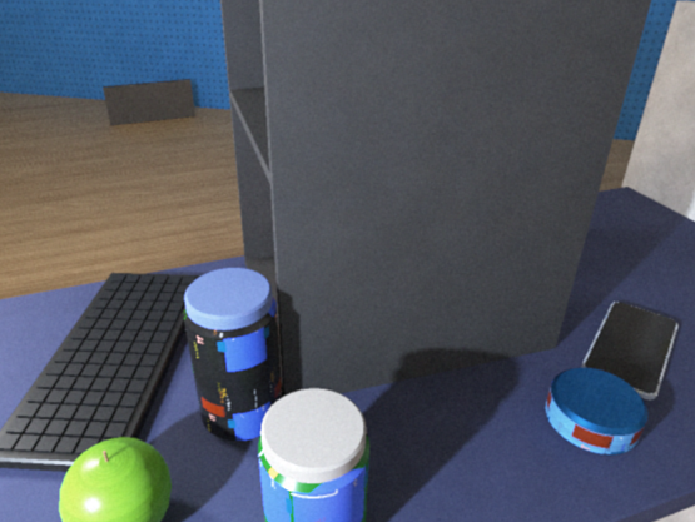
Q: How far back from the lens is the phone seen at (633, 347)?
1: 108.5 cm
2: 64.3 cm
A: 2
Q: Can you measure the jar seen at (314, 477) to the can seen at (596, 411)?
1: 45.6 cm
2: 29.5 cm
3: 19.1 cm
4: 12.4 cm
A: 2
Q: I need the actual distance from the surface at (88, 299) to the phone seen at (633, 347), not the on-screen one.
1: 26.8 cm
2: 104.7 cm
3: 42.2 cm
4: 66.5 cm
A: 4
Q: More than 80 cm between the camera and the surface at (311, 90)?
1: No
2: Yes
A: 1
